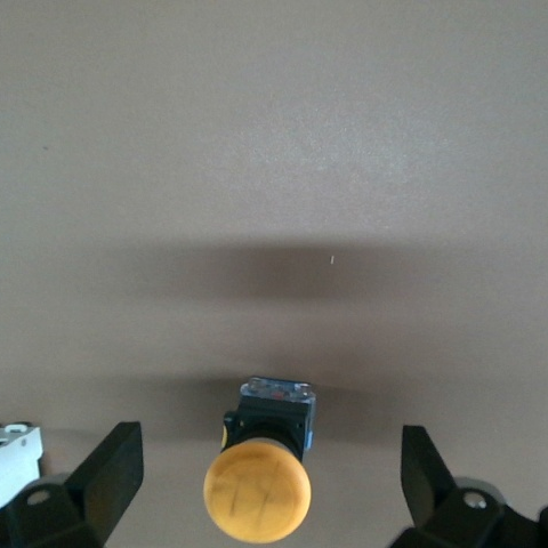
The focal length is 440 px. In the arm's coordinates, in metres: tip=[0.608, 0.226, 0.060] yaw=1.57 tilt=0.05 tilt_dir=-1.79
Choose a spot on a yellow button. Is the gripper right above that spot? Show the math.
Yellow button: at (256, 491)
Spot straight below the gripper: (276, 436)
Offset right in the image ≈ -0.006 m
Offset up in the image ≈ -0.017 m
Image right, in the arm's axes = (cos(yaw), sin(yaw)) = (cos(1.57), sin(1.57)) = (0.001, 1.000)
Image up, in the arm's axes = (-sin(yaw), cos(yaw)) = (-1.000, 0.001)
Move = offset right × image right + offset up × image up = -0.006 × (0.001, 1.000) + (-0.017) × (-1.000, 0.001) = (0.017, -0.006) m
Goal = tip + move = (0.608, 0.226) + (0.017, -0.006) = (0.625, 0.220) m
Length of the move = √(0.017² + (-0.006)²) = 0.018 m
Lined up (within 0.02 m)? 0.018 < 0.02, so yes
